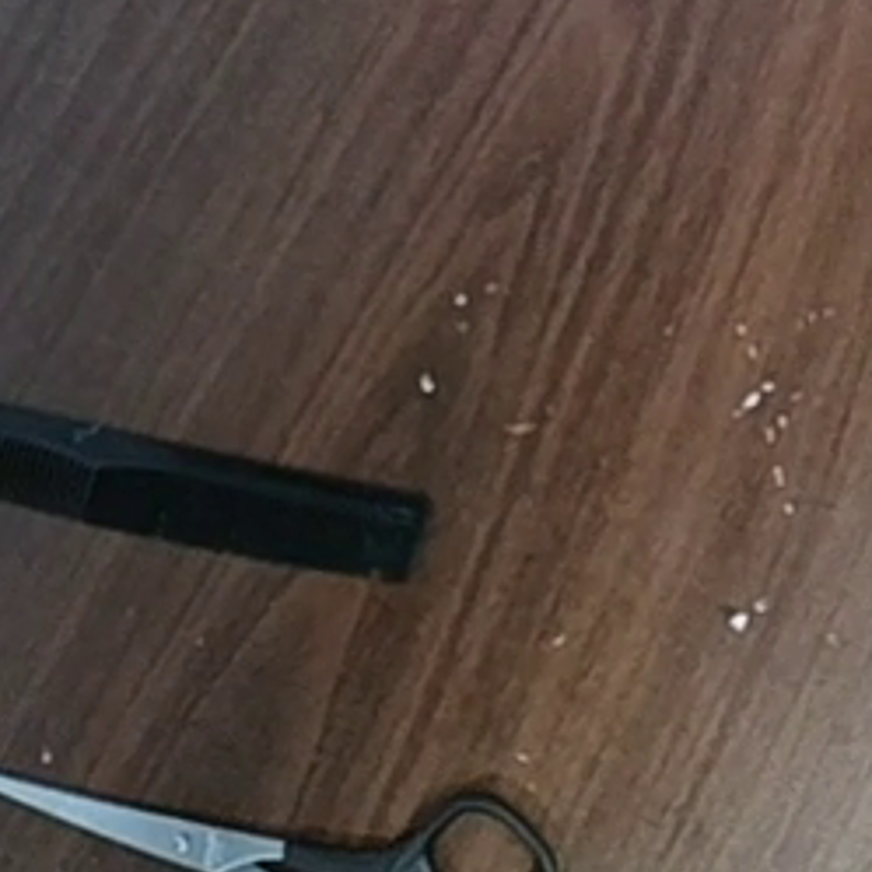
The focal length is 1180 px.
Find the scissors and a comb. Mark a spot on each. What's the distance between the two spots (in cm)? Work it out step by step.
Scissors: pixel (288, 859), depth ≈ 24.6 cm
Comb: pixel (138, 481), depth ≈ 29.1 cm
Difference across the image ≈ 8.9 cm
Depth difference = 29.1 - 24.6 = 4.5 cm
Total distance = √(difference across the image² + depth difference²) = √(8.9² + 4.5²) = 10.0 cm
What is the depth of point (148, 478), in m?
0.29
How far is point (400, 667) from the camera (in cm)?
25.7
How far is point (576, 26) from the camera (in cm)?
29.1
